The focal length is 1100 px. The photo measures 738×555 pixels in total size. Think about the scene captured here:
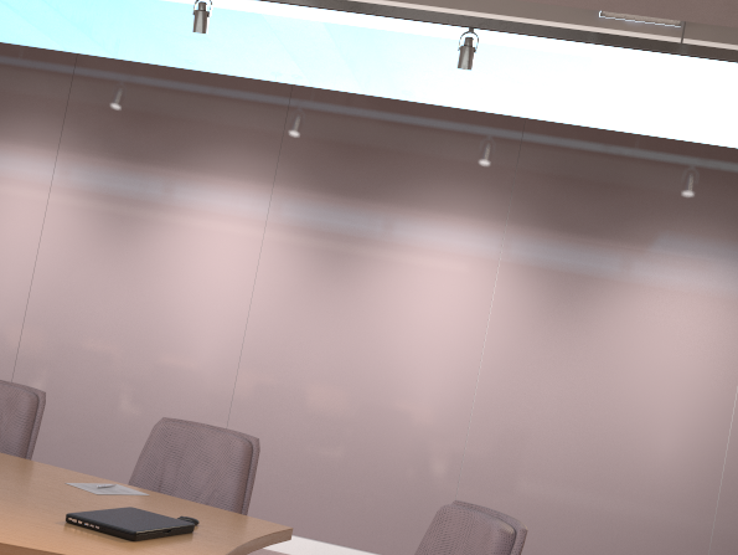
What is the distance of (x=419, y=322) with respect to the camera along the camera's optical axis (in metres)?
7.08

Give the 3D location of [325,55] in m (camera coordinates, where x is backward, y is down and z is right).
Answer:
(-7.70, -1.54, -0.30)

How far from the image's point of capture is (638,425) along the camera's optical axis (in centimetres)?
682

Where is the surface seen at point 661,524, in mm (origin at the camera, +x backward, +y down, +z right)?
(-6742, 1511, 1789)

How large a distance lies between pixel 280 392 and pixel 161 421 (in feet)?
8.97

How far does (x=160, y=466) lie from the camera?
4.34m

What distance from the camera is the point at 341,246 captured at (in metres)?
7.21

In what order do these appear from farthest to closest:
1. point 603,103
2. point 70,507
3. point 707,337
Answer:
point 603,103 → point 707,337 → point 70,507

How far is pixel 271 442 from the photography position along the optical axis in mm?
7145

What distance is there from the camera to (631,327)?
271 inches

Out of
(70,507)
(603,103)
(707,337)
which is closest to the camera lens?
(70,507)

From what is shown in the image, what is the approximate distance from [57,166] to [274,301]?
181cm

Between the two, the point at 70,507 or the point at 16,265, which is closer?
the point at 70,507

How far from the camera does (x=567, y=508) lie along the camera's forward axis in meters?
6.83

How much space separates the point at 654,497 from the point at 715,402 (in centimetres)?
69

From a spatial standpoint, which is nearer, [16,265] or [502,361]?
[502,361]

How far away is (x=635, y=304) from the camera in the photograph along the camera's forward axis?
6.90 m

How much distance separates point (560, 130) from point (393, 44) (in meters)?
1.36

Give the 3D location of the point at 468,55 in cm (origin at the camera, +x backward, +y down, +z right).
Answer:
(-588, -117, 52)

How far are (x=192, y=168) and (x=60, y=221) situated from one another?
1.00 meters

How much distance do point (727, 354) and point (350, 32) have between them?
130 inches

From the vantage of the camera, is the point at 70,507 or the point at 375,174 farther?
the point at 375,174

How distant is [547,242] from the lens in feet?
23.0
